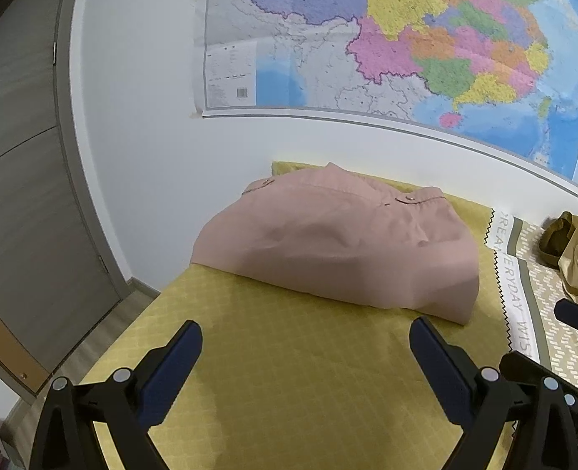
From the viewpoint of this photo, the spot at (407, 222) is 13 inches away.
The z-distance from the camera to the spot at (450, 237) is 12 inches.
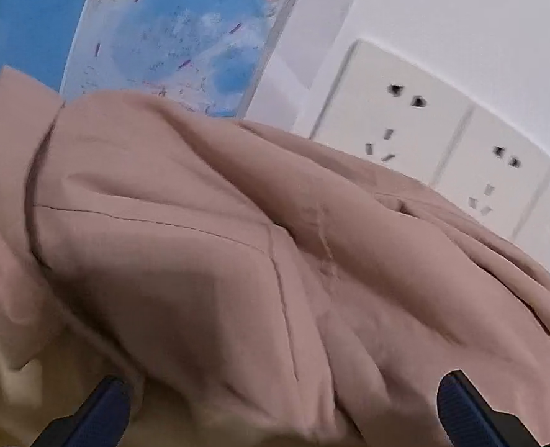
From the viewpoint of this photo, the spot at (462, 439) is 3 inches away.
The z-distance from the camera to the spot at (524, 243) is 8 inches.
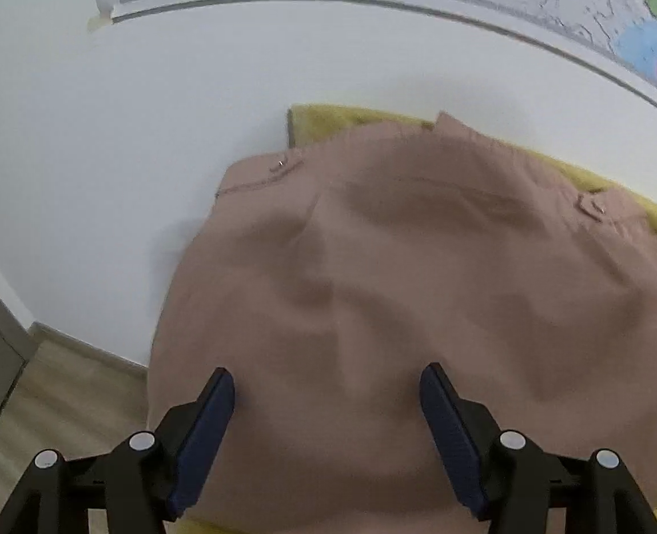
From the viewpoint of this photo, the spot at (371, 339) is 6 inches away.
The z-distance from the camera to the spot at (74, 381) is 31 inches.
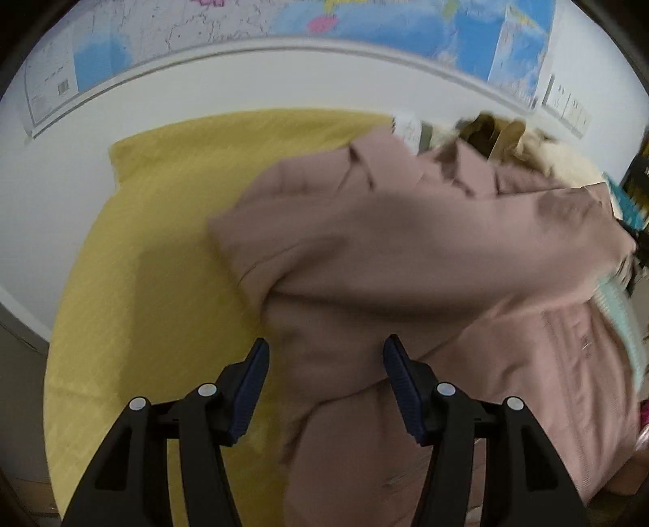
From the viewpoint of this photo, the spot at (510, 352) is 5 inches away.
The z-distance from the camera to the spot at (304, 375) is 5 inches.
